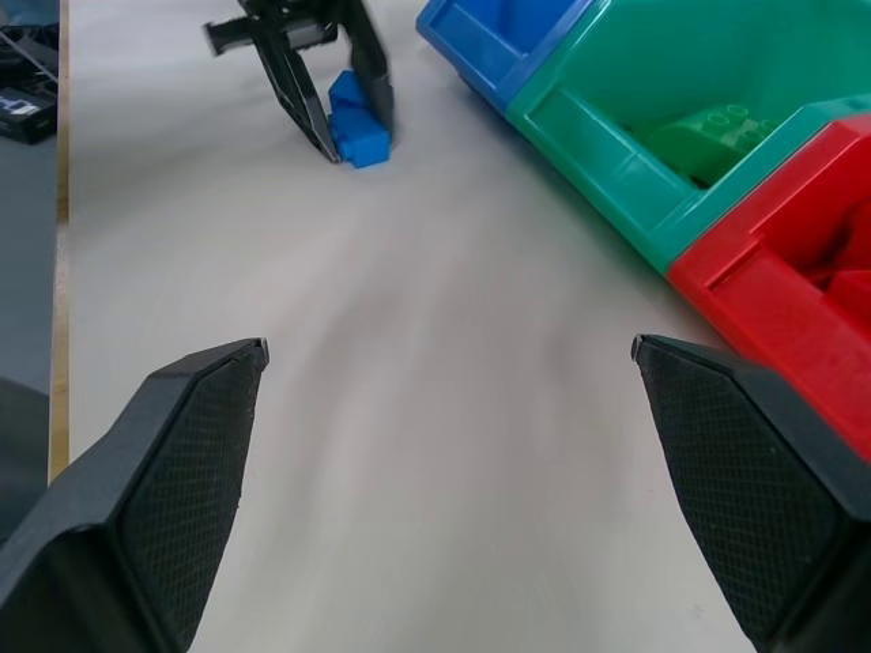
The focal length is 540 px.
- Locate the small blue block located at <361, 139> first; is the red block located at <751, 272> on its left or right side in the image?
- right
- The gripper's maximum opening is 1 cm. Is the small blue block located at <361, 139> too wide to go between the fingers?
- yes
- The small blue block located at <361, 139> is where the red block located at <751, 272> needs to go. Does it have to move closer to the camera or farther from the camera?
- farther
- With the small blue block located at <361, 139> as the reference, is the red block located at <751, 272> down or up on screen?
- down
